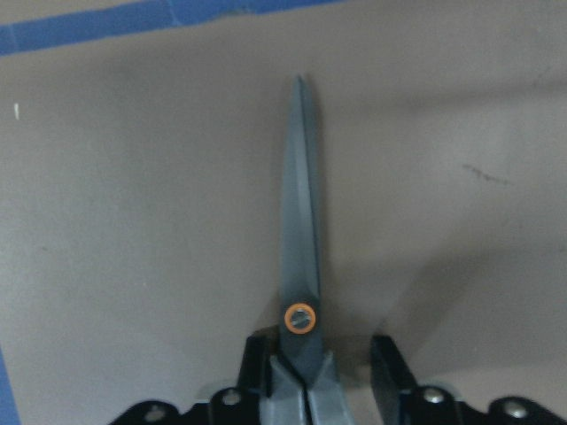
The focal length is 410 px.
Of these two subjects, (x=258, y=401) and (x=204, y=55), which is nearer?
(x=258, y=401)

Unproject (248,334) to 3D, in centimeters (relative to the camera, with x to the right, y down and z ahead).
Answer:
(-1.5, 4.6, 15.3)

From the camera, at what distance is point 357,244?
0.15 m

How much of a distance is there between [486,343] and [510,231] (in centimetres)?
4.3

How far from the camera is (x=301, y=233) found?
0.470 ft

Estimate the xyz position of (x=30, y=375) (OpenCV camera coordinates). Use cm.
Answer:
(-9.9, 6.4, 15.8)

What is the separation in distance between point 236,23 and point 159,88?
0.03 metres

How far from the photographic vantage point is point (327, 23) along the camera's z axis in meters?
0.14

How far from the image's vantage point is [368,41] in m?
0.14

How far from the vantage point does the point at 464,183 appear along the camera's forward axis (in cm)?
14.4

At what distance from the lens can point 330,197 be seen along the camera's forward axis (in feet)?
0.48

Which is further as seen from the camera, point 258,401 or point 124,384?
point 124,384

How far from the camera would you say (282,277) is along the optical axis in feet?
0.48

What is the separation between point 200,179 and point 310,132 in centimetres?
4.2

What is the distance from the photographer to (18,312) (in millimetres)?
154

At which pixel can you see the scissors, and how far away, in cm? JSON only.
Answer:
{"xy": [301, 220], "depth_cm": 14.3}

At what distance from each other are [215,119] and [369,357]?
0.340 ft
